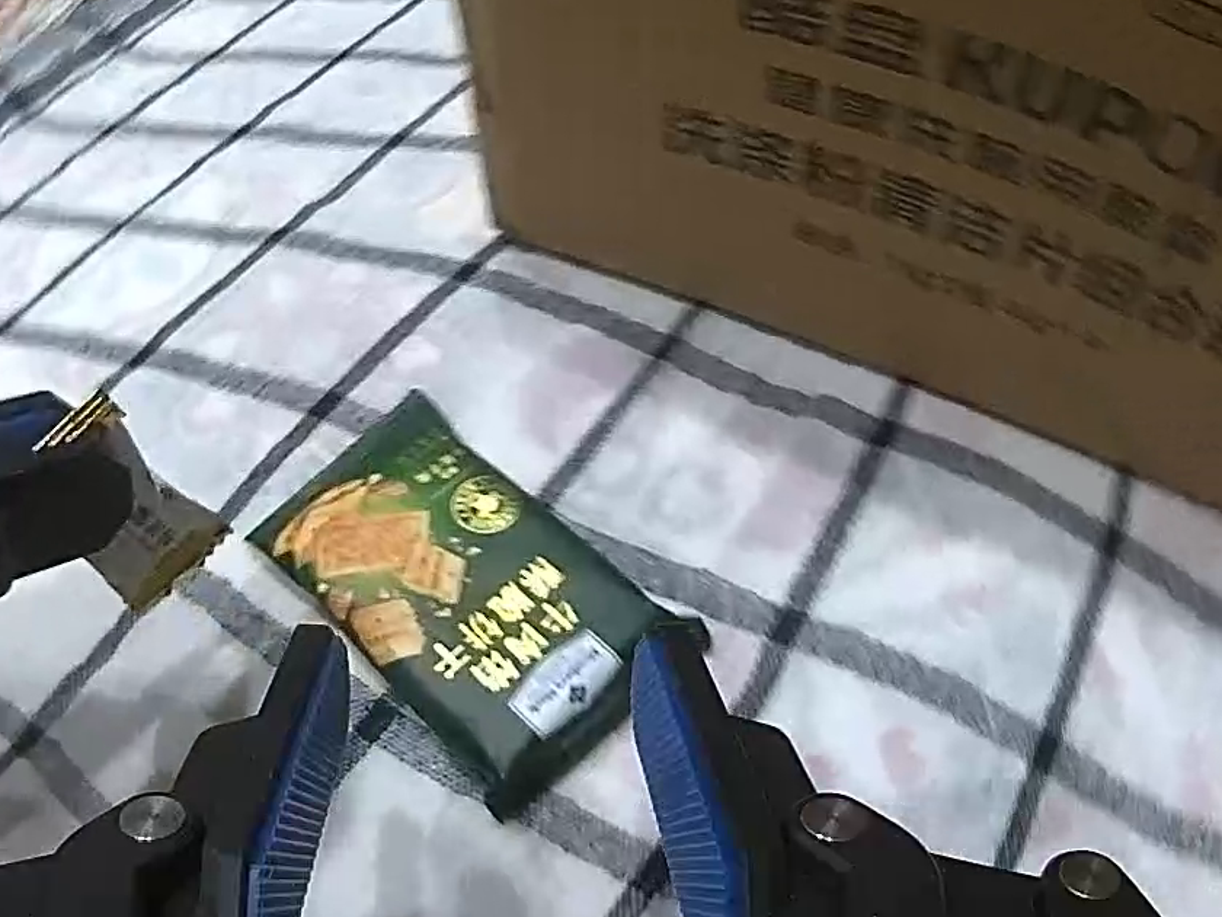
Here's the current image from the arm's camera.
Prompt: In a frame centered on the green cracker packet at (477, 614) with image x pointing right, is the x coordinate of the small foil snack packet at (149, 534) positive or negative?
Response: negative

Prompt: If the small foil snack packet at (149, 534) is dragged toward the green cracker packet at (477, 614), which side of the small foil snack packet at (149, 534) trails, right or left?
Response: left

